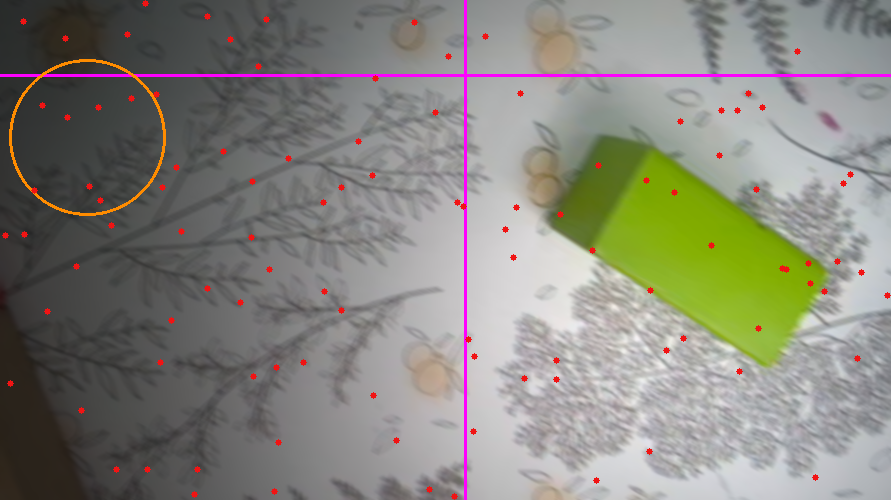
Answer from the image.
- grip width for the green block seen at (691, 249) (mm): 29
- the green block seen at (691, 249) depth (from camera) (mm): 178
